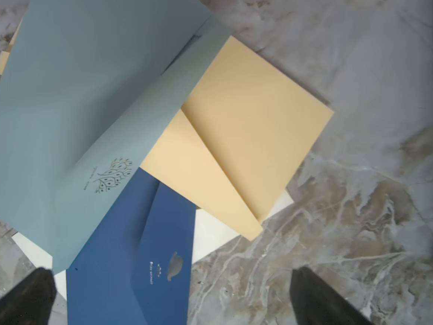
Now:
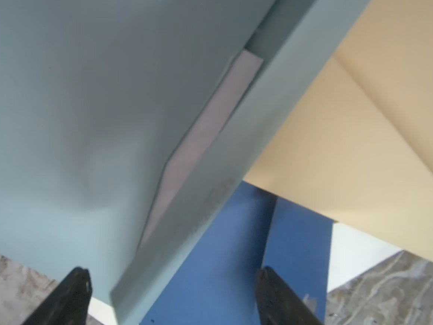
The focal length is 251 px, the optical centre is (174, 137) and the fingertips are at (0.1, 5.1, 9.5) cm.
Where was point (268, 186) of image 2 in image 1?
[154, 174]
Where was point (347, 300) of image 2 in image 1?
[209, 272]
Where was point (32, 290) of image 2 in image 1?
out of view
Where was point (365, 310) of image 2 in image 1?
[220, 281]
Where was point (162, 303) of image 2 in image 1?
[85, 254]
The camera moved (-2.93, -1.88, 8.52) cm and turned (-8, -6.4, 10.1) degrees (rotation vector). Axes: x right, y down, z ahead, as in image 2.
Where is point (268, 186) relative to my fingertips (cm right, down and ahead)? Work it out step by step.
Same point in image 1: (154, 174)
Lens distortion: small
Corrected for the turn = (154, 174) rotated by (8, 6.4, -10.1) degrees = (186, 139)
Parallax in x = 186 - 268 = -82 px
Pixels from centre = 186 - 174 = 12 px
Depth = (focal length * move right - pixels from centre * move ahead) / parallax = (251 * (-2.93) - 12 * 8.52) / (-82) = (-735.43 - 102.24) / (-82) = -837.67 / (-82) = 10.2 cm
Right of the camera = (x - centre x) * depth / focal length = (268 - 174) * 10.2 / 251 = 3.8 cm
Down from the camera = (y - centre y) * depth / focal length = (186 - 137) * 10.2 / 251 = 2.0 cm
From the fingertips = (right, down, depth) - fingertips = (3.8, 2.0, 10.2) - (0.1, 5.1, 9.5) = (3.7, -3.1, 0.7) cm
Between the fingers? no
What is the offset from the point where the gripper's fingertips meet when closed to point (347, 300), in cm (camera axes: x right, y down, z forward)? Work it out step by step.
Same point in image 1: (209, 272)
Lens distortion: small
Corrected for the turn = (209, 272) rotated by (8, 6.4, -10.1) degrees = (255, 223)
Parallax in x = 255 - 347 = -92 px
Pixels from centre = 255 - 174 = 81 px
Depth = (focal length * move right - pixels from centre * move ahead) / parallax = (251 * (-2.93) - 81 * 8.52) / (-92) = (-735.43 - 690.12) / (-92) = -1425.55 / (-92) = 15.5 cm
Right of the camera ~ 10.8 cm
Down from the camera ~ 9.5 cm
From the fingertips = (right, down, depth) - fingertips = (10.8, 9.5, 15.5) - (0.1, 5.1, 9.5) = (10.7, 4.4, 6.0) cm
Between the fingers? no
